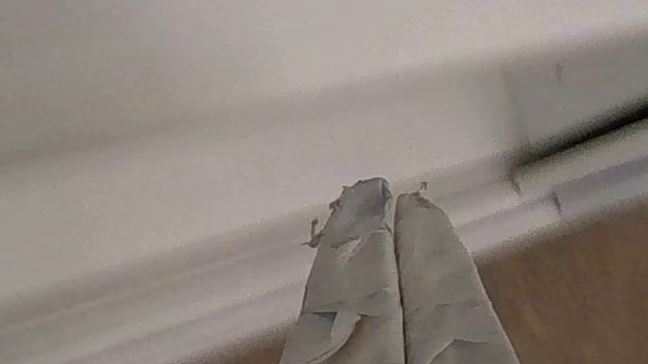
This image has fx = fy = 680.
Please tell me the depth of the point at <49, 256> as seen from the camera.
The depth is 59.4 centimeters.
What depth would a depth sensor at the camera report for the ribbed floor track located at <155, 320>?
Close to 61.9 centimeters.
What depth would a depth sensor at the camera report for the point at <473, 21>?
Somewhere near 29.0 centimeters.
